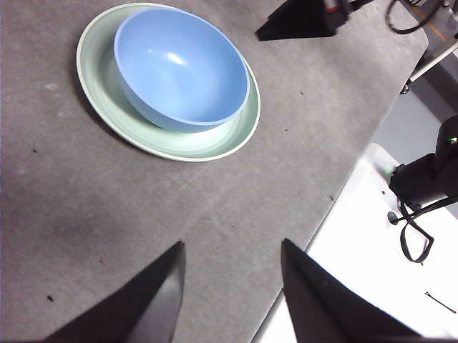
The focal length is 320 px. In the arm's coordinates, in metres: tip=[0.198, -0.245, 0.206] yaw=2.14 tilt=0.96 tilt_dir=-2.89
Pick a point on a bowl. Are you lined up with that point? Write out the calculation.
Bowl: pixel (179, 68)
Where the gripper would land if it went straight down: (147, 312)
Error right in the image ≈ 0.001 m
Error up in the image ≈ 0.264 m
Image right, in the arm's axes = (cos(yaw), sin(yaw)) = (cos(2.14), sin(2.14)) = (-0.539, 0.842)
Image up, in the arm's axes = (-sin(yaw), cos(yaw)) = (-0.842, -0.539)
Move = error right × image right + error up × image up = 0.001 × (-0.539, 0.842) + 0.264 × (-0.842, -0.539) = (-0.223, -0.141) m
New position = tip + move = (0.198, -0.245) + (-0.223, -0.141) = (-0.025, -0.386) m
Length of the move = √((-0.223)² + (-0.141)²) = 0.264 m
Lined up (within 0.02 m)? 0.264 ≥ 0.02, so no
